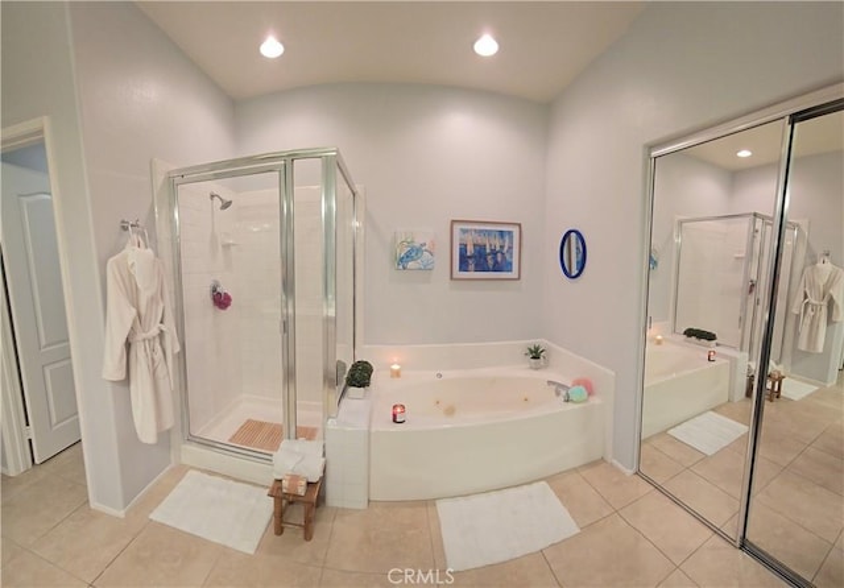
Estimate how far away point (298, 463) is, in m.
1.57
